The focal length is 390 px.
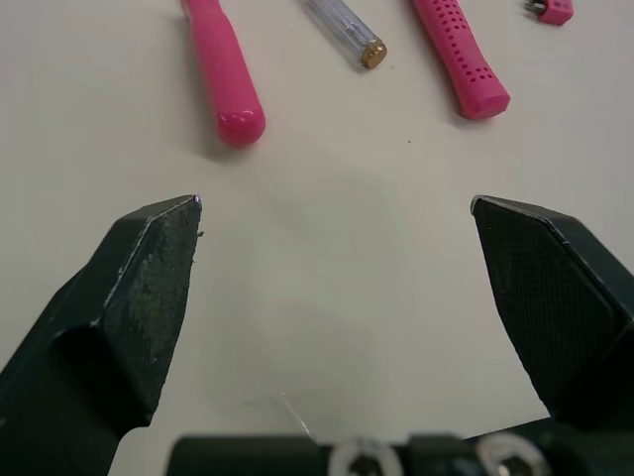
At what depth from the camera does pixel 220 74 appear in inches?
6.47

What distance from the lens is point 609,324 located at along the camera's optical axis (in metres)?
0.055

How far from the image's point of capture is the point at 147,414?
64 millimetres

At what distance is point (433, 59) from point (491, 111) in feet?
0.149

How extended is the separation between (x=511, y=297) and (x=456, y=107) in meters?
0.141

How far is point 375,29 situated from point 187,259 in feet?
0.589

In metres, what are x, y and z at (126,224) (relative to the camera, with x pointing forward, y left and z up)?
(0.069, 0.034, 0.002)

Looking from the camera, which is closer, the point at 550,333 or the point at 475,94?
the point at 550,333

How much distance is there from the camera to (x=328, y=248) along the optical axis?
5.95 inches

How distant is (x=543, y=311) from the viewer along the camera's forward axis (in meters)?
0.068

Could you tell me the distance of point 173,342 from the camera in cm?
7.7

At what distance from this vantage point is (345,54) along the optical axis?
19.9cm

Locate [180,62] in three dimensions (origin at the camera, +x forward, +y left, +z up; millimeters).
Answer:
(182, 65, 82)

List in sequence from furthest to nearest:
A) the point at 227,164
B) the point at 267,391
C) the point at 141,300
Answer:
1. the point at 227,164
2. the point at 267,391
3. the point at 141,300

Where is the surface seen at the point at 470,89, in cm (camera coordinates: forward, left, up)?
(18.9, -7.4, 7.2)

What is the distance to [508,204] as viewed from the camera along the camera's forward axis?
83mm

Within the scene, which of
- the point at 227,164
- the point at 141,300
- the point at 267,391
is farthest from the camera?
the point at 227,164

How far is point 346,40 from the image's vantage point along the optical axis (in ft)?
0.654

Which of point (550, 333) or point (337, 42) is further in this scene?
point (337, 42)

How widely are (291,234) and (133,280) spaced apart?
93 millimetres

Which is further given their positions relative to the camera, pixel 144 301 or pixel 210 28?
pixel 210 28

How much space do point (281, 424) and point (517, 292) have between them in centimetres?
8.3

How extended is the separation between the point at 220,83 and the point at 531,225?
0.445 feet
